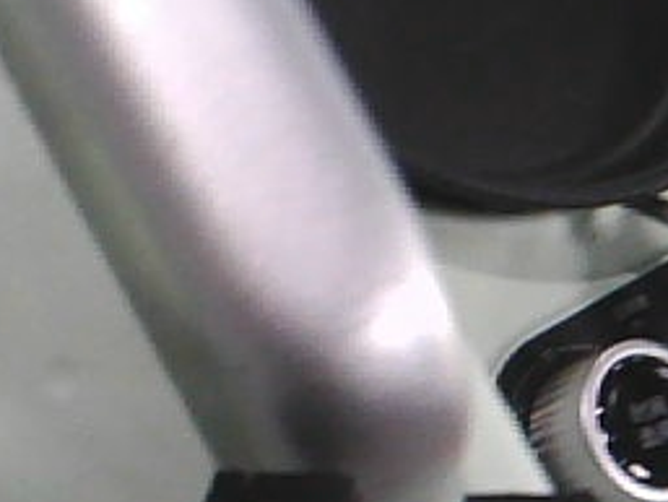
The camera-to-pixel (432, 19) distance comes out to twenty-nine centimetres.
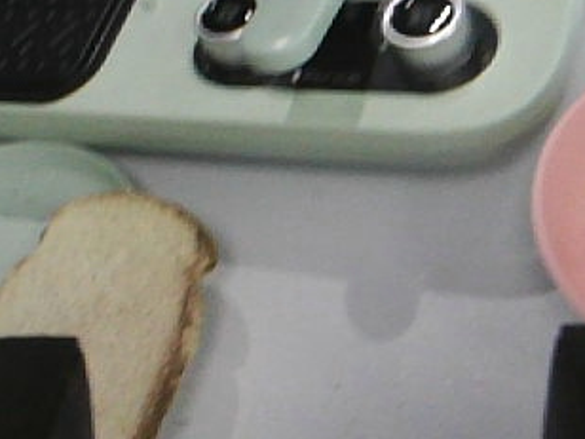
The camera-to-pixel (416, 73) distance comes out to thirty-five centimetres.
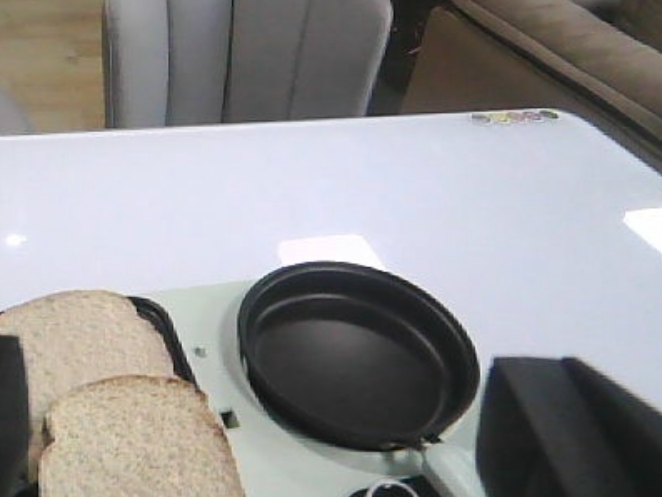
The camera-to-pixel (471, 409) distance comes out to fifty-five centimetres.
